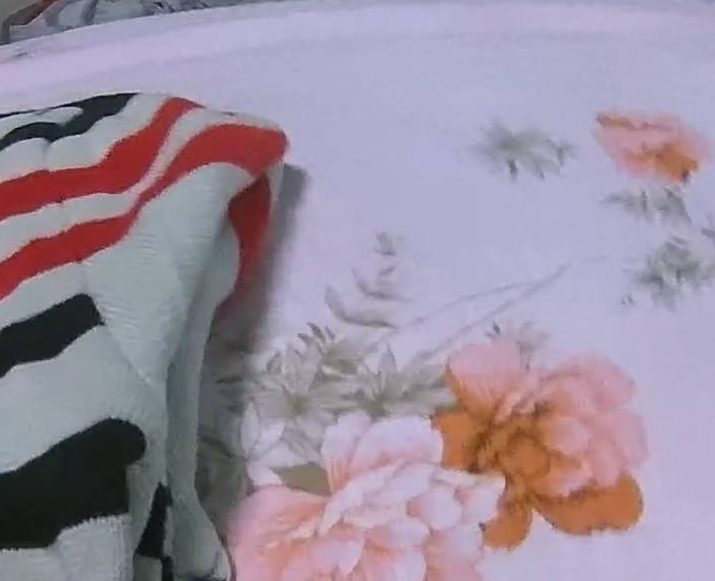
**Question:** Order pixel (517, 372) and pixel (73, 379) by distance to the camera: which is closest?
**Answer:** Pixel (73, 379)

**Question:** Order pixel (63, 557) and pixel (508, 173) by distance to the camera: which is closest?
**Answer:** Pixel (63, 557)

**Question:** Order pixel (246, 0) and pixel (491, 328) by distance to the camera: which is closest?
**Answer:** Pixel (491, 328)

